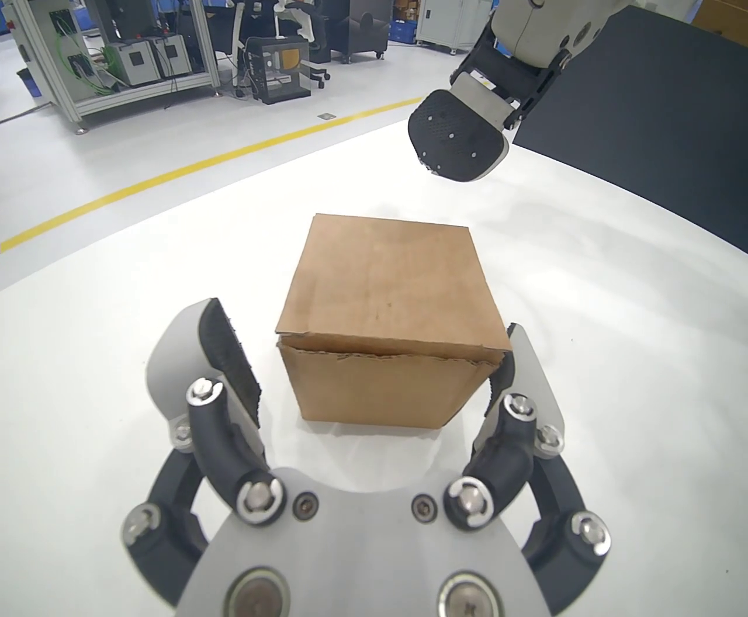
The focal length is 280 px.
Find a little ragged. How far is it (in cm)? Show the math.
Pixel: (388, 318)
Endpoints: (281, 314), (505, 332)
Size in pixels = √((505 - 281)² + (332 - 314)²) = 225 px
True size ≈ 7.9 cm
Depth = focal length × true size / size in pixels = 280 × 7.9 / 225 = 9.8 cm
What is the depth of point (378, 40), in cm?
357.5
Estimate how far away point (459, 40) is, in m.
4.490
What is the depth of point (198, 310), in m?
0.090
